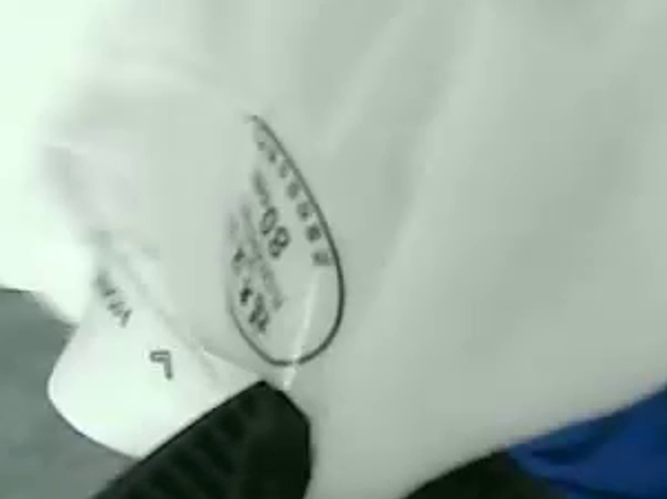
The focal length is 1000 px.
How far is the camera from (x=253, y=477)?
0.112 metres

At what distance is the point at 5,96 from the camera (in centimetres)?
23.2

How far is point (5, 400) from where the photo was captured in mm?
262

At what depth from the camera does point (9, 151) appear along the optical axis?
0.233 m

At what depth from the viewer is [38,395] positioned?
0.260 metres

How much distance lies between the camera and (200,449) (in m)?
0.113

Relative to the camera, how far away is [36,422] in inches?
10.27
